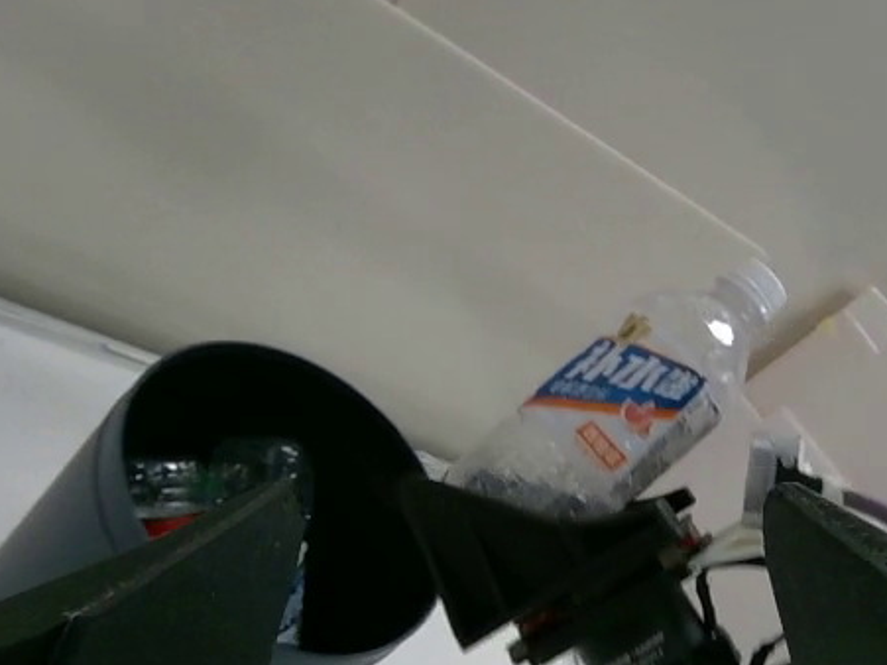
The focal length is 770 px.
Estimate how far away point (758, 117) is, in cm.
76.8
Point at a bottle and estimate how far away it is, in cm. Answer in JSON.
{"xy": [630, 404], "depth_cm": 34.3}
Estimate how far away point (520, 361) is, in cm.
96.4
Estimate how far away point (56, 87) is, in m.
0.593
